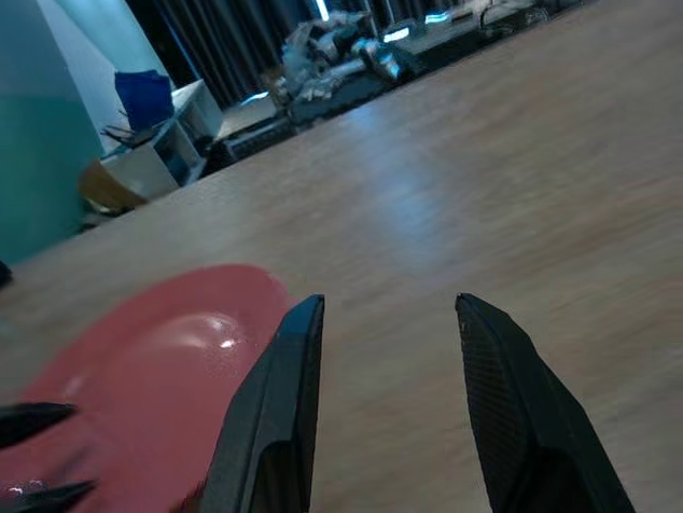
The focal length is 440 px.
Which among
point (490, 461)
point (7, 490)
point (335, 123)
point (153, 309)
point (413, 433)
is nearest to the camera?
point (490, 461)

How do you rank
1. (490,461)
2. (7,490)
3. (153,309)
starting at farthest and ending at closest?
(153,309) → (7,490) → (490,461)

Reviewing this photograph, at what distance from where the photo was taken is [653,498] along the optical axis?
132 mm

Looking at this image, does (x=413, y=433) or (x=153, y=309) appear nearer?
(x=413, y=433)

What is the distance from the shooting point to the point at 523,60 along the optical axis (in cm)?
46.7

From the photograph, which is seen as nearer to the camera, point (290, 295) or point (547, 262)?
point (547, 262)

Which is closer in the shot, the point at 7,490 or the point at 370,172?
the point at 7,490

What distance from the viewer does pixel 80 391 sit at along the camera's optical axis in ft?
0.927

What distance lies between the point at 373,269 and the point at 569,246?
114 millimetres

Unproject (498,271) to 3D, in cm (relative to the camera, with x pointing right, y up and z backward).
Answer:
(8.6, -0.8, -23.7)

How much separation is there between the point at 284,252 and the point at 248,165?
0.781 ft

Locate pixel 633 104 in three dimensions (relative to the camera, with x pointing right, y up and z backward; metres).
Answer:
(0.214, 0.112, -0.315)

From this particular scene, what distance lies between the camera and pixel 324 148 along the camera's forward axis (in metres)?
0.487

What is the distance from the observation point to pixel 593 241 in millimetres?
227

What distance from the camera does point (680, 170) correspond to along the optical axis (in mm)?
242

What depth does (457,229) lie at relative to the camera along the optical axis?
0.280 meters

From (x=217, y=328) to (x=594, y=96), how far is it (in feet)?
1.127

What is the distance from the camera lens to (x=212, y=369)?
0.258 metres

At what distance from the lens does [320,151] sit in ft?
1.587

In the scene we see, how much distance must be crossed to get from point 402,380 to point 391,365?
0.46 inches

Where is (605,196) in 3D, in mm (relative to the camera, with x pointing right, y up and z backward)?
(153, 35, -249)

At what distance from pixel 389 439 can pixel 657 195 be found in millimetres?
195

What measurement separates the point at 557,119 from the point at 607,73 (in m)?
0.078
